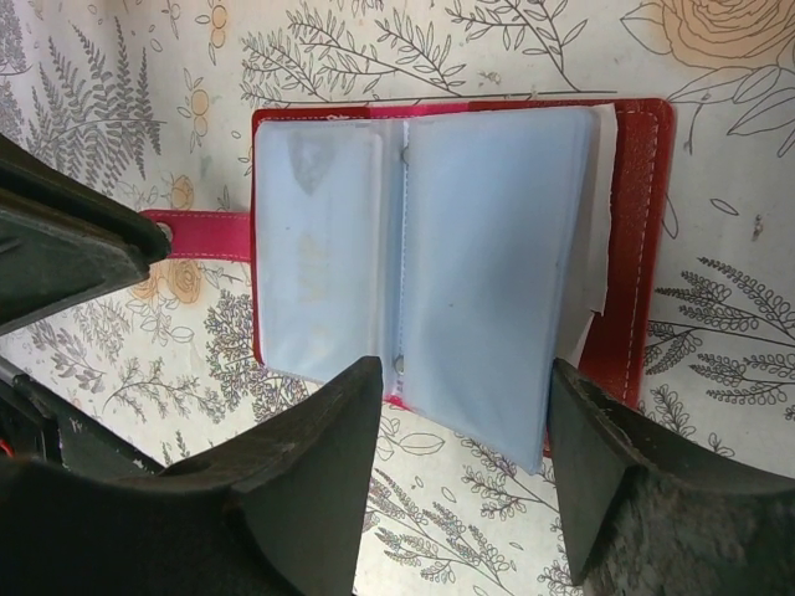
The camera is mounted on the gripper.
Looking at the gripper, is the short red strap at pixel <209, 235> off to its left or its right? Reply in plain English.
To bring the tool in line with the short red strap at pixel <209, 235>, nudge it left.

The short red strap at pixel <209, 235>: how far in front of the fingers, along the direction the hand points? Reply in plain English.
For the fingertips to be even with the short red strap at pixel <209, 235>, the arm must advance 3.0 in.

